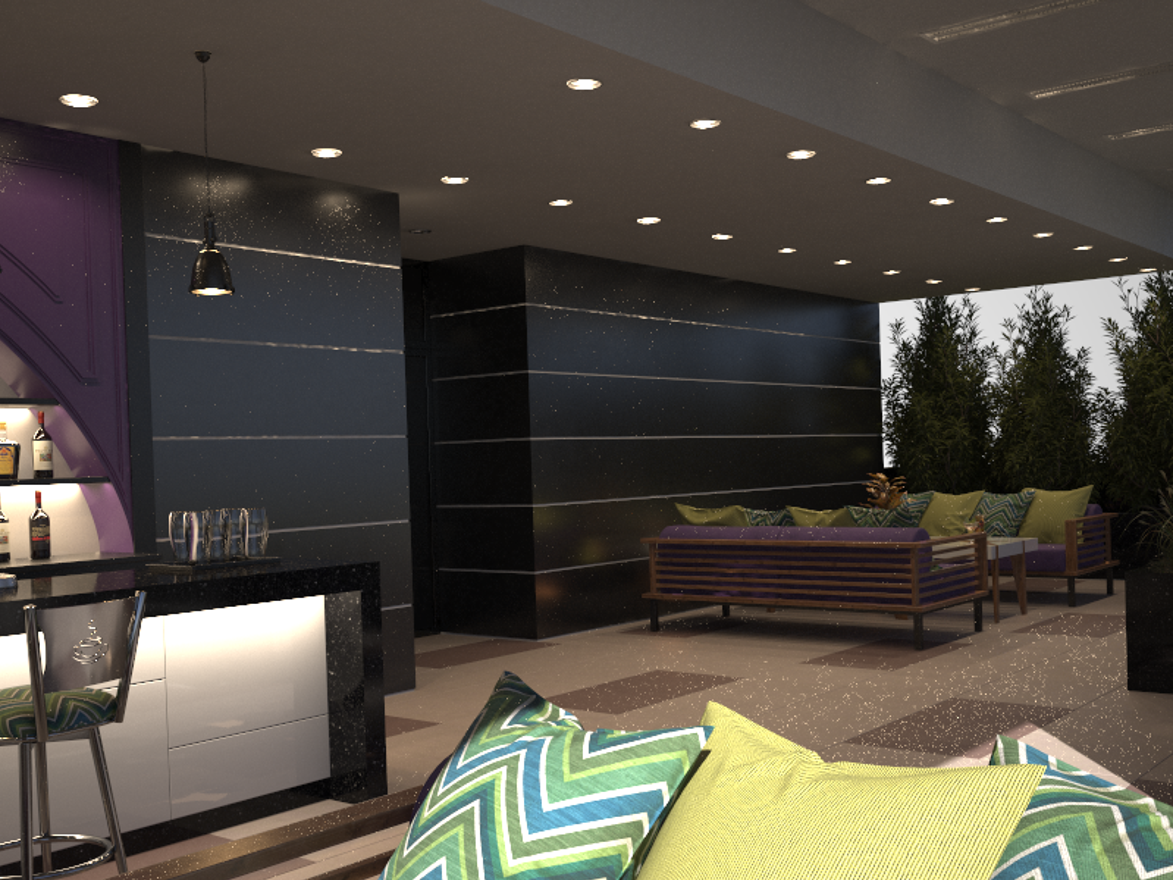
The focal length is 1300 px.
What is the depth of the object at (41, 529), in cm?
566.1
